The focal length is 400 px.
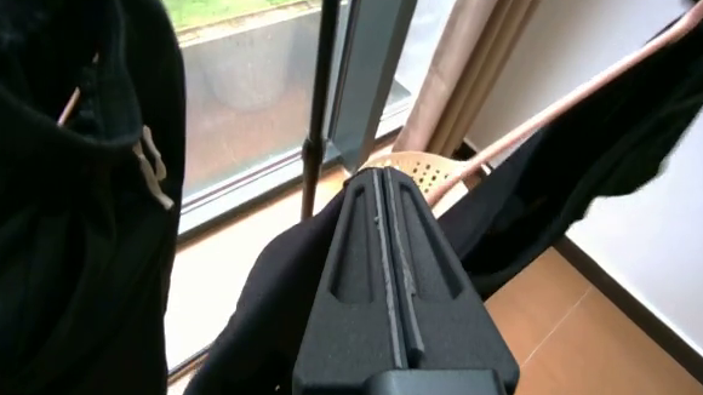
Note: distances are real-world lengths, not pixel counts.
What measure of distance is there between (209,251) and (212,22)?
725mm

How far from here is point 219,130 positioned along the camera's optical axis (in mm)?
1235

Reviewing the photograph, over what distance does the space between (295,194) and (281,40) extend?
1.937ft

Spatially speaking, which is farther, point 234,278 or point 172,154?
point 234,278

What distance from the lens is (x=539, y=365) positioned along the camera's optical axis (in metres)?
1.260

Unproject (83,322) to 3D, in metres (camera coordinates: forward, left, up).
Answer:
(0.279, 0.194, -0.090)

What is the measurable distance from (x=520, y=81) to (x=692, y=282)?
0.865 m

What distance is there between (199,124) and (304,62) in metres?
0.375

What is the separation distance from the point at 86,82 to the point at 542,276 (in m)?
1.547

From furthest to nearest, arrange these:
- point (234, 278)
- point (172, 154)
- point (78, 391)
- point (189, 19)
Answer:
point (234, 278), point (189, 19), point (172, 154), point (78, 391)

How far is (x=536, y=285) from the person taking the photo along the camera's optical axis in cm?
145.4

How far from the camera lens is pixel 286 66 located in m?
1.201

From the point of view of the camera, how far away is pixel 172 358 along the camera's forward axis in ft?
3.607

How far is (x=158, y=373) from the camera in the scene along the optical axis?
18.36 inches

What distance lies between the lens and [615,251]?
1.397 m

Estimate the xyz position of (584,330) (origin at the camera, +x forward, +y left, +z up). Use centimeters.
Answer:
(136.4, -81.9, -46.7)

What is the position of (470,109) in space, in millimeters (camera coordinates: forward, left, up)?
(1380, -419, 311)

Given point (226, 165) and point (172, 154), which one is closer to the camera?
point (172, 154)

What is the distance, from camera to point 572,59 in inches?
50.16

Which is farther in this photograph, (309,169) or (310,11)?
(310,11)

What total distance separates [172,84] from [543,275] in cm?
146.8

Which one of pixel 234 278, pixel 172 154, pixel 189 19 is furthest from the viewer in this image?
pixel 234 278

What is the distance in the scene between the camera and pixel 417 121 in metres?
1.411
